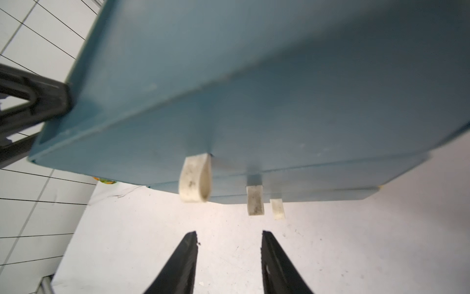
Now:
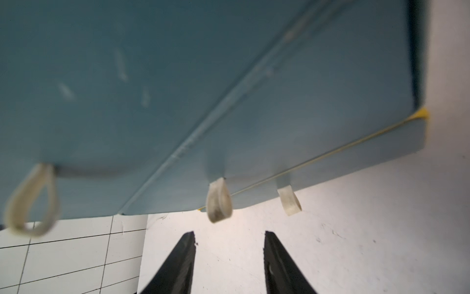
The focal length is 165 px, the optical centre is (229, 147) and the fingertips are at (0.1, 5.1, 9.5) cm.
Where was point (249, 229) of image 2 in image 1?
[226, 221]
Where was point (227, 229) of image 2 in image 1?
[203, 218]
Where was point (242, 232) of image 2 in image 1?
[218, 222]
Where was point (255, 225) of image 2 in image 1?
[233, 218]
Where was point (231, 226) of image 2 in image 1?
[208, 216]
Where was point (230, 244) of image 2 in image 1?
[203, 231]
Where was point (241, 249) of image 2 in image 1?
[215, 236]
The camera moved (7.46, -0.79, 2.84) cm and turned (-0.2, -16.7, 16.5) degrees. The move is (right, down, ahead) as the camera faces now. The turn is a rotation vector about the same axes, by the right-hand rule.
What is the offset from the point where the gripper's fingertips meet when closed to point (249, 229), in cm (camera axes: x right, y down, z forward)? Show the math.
Same point in image 1: (226, 221)
Lens distortion: small
Without the rotation = (226, 221) rotated by (0.2, 16.7, -16.5) degrees = (297, 215)
Parallax in x = 297 - 249 = 48 px
Pixels from centre = 297 - 229 = 68 px
Depth = (focal length × move right - pixels from centre × move ahead) / parallax = (165 × 7.46 - 68 × 2.84) / 48 = (1230.9 - 193.12) / 48 = 1037.78 / 48 = 21.6 cm
Right of the camera ≈ 2.7 cm
Down from the camera ≈ 10.1 cm
Offset = (right, down, depth) - fingertips = (2.7, 10.1, 21.6) - (0.1, 5.1, 9.5) = (2.6, 5.0, 12.1) cm
Between the fingers? no
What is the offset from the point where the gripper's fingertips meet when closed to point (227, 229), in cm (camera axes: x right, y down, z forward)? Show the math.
Same point in image 1: (203, 218)
Lens distortion: small
Without the rotation = (203, 218) rotated by (0.2, 16.7, -16.5) degrees = (272, 216)
Parallax in x = 272 - 227 = 45 px
Pixels from centre = 272 - 229 = 43 px
Depth = (focal length × move right - pixels from centre × move ahead) / parallax = (165 × 7.46 - 43 × 2.84) / 45 = (1230.9 - 122.12) / 45 = 1108.78 / 45 = 24.6 cm
Right of the camera ≈ -0.3 cm
Down from the camera ≈ 11.6 cm
Offset = (right, down, depth) - fingertips = (-0.3, 11.6, 24.6) - (0.1, 5.1, 9.5) = (-0.4, 6.5, 15.1) cm
Between the fingers? no
